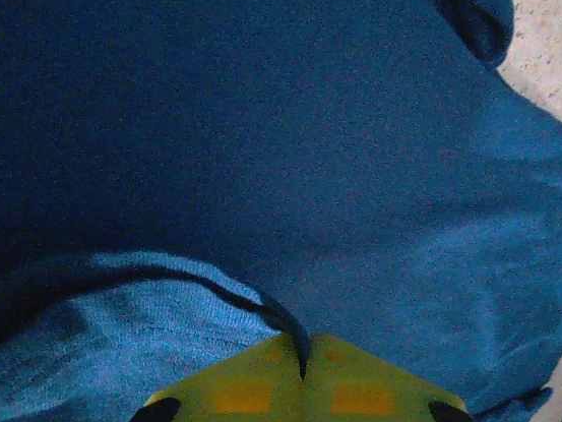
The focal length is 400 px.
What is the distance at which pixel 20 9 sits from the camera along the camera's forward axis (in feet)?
0.258

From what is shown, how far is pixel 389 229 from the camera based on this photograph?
0.538ft

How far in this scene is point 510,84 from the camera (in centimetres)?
17.3

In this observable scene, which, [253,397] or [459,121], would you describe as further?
[459,121]

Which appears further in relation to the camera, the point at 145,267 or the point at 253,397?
the point at 145,267

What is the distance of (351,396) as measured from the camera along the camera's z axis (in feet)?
0.230

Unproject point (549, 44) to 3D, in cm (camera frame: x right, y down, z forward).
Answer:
(12.5, -7.7, 17.7)

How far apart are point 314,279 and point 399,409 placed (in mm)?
91

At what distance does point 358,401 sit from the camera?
70 mm

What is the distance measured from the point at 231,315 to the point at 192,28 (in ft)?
0.281

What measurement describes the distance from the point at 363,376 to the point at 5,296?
3.36 inches

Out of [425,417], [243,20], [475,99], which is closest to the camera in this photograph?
[425,417]

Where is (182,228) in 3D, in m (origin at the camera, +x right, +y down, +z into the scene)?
(-0.028, 0.005, 0.115)

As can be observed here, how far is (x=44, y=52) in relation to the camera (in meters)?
0.083

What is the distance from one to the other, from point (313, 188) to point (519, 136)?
0.122 meters

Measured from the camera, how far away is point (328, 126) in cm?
12.9

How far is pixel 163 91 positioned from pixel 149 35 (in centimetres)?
1.3

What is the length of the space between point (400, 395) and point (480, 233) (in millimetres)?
163

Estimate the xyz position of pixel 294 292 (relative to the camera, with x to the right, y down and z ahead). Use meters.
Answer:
(0.005, 0.031, 0.149)

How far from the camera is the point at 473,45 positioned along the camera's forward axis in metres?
0.147

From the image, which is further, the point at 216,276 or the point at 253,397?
the point at 216,276

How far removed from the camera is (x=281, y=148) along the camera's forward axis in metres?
0.122

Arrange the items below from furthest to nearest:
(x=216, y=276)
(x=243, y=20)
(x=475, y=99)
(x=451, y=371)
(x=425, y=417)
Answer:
(x=451, y=371) > (x=475, y=99) > (x=216, y=276) > (x=243, y=20) > (x=425, y=417)
